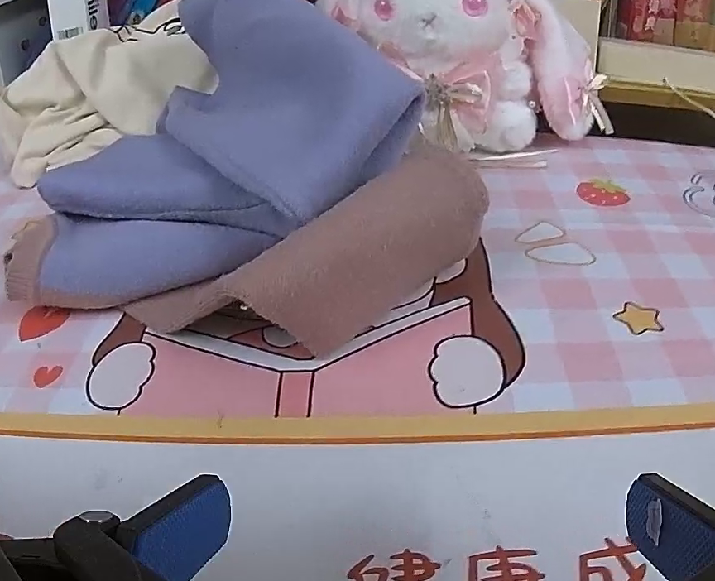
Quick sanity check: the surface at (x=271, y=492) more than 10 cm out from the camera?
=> yes
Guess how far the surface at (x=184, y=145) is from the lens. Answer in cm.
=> 34.2
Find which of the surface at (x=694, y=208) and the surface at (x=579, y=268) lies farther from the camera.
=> surface at (x=694, y=208)
